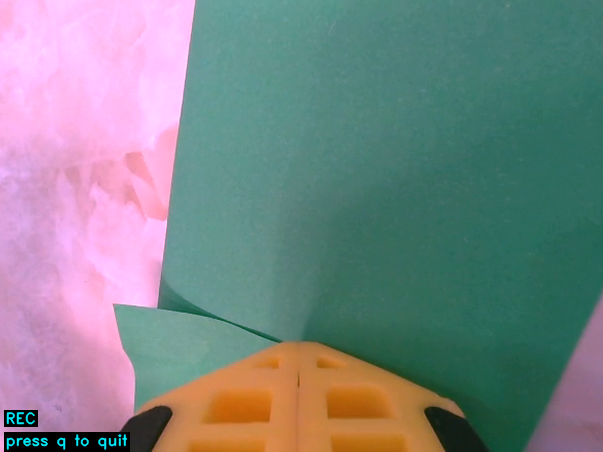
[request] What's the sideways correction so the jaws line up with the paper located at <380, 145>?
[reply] Right: 1.5 centimeters.
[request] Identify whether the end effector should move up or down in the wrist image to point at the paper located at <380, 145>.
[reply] Up.
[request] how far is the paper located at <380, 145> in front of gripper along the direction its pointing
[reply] Approximately 0.7 centimeters.
